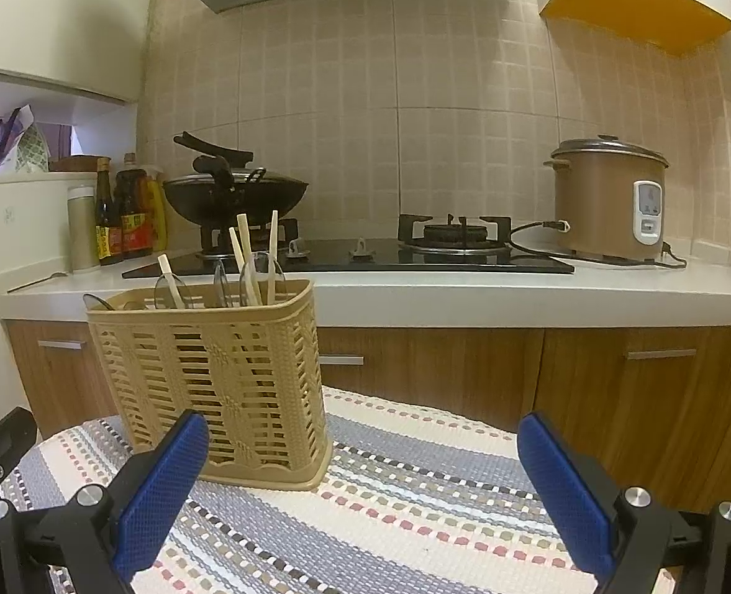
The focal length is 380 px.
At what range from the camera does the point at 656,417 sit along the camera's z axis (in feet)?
1.487

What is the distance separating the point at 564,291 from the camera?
0.413 m

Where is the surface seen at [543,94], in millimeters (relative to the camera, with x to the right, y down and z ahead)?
(490, -565, 868)

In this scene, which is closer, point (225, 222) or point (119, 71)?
point (225, 222)

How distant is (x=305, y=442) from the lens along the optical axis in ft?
0.831

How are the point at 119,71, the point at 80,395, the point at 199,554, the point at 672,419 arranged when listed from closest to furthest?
1. the point at 199,554
2. the point at 672,419
3. the point at 80,395
4. the point at 119,71

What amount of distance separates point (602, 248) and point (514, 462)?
560mm

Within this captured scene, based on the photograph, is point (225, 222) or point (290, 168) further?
point (290, 168)

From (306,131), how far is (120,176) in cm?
52.4

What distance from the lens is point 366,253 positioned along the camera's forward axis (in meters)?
0.560

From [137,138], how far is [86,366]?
825mm

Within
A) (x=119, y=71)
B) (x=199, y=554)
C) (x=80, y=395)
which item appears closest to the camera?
(x=199, y=554)

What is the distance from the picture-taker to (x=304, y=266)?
531 millimetres

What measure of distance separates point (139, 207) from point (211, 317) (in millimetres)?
892

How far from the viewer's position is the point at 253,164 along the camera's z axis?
995mm

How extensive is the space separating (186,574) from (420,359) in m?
0.357

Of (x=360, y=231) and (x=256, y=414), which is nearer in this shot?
(x=256, y=414)

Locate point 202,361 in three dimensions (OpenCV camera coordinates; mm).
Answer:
(-109, 42, 236)

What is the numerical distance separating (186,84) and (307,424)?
3.732 feet

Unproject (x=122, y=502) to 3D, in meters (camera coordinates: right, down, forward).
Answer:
(-0.054, 0.044, 0.062)

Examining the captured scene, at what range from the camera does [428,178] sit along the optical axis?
3.158 feet

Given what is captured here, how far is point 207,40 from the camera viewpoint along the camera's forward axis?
2.985 ft

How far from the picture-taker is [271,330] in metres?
0.225
